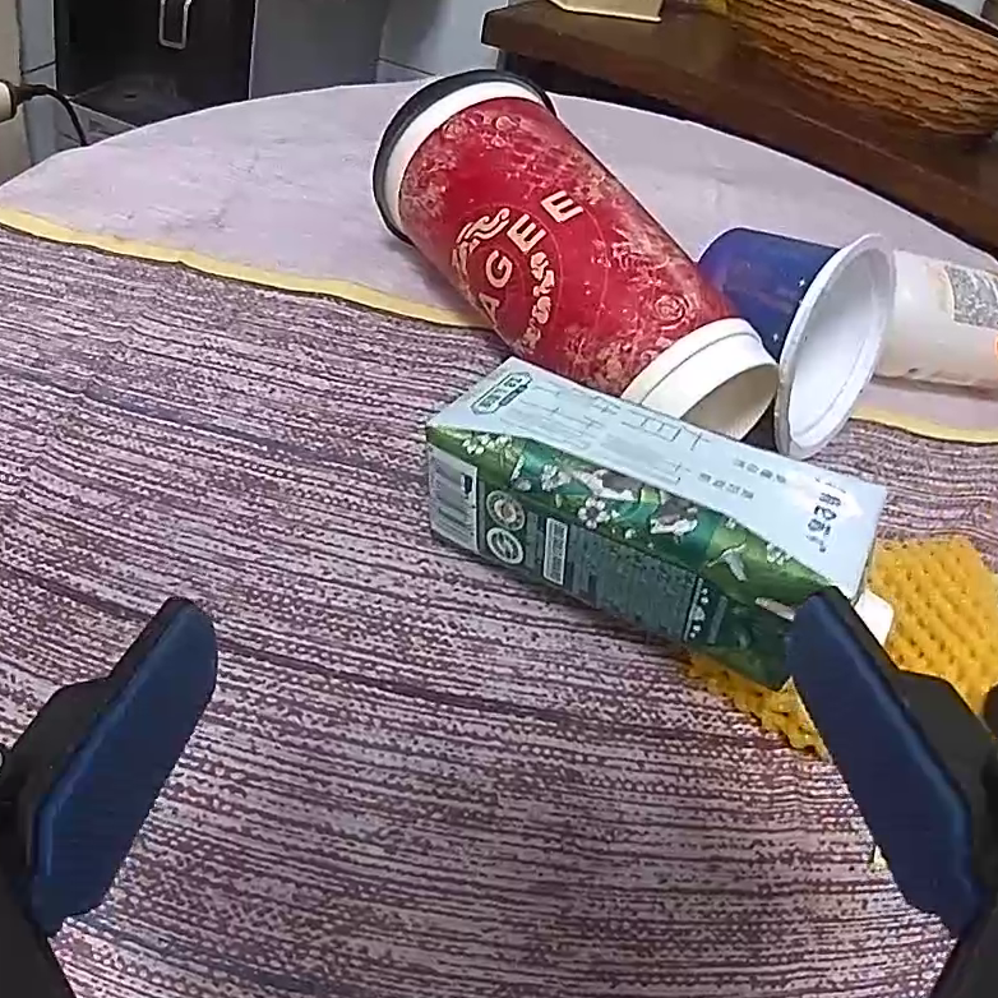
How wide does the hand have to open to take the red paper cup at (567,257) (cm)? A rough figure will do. 7
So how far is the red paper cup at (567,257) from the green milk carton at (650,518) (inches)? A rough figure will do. 4
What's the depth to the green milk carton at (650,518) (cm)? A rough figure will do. 18
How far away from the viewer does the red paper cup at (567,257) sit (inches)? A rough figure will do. 10
